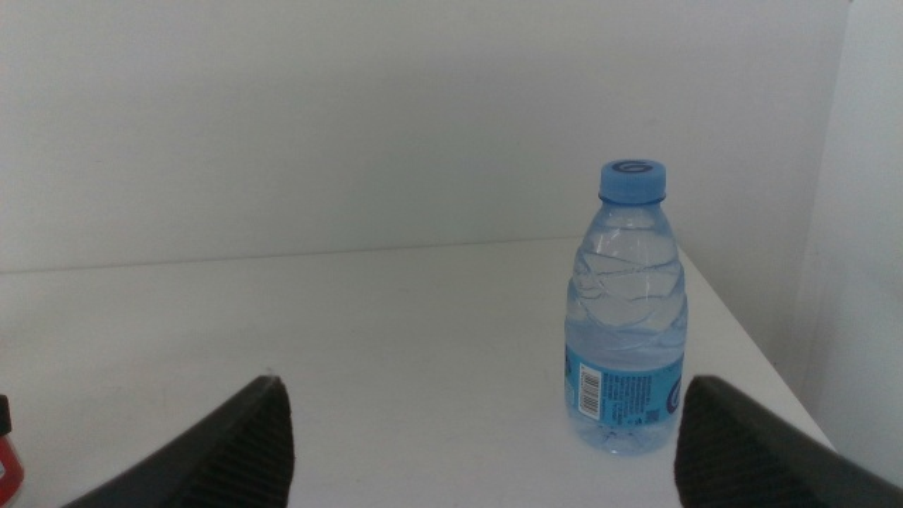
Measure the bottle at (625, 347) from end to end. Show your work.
Actual span ≈ 16.5 cm
Edge pixels: (625, 161), (625, 453)
Apparent span = 453 − 161 = 292 px
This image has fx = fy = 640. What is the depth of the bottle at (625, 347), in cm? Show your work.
Depth = focal length × actual span ÷ apparent span = 640 × 16.5 ÷ 292 = 36.2 cm
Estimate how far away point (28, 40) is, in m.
0.560
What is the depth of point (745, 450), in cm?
9.4
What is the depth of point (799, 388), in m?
0.685
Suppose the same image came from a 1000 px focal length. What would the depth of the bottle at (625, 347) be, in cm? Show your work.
Depth = focal length × actual span ÷ apparent span = 1000 × 16.5 ÷ 292 = 56.5 cm
